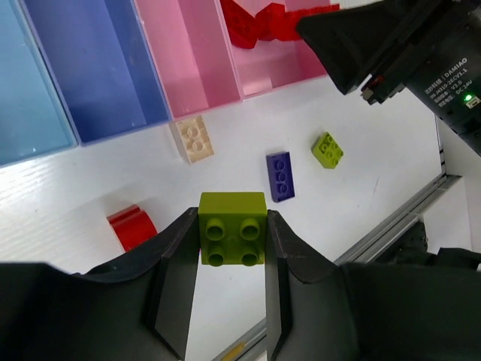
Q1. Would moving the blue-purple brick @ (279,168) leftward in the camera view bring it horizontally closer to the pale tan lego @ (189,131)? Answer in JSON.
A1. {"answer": "yes"}

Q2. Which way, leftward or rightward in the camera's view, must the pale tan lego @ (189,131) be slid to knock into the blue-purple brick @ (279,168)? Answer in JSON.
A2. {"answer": "rightward"}

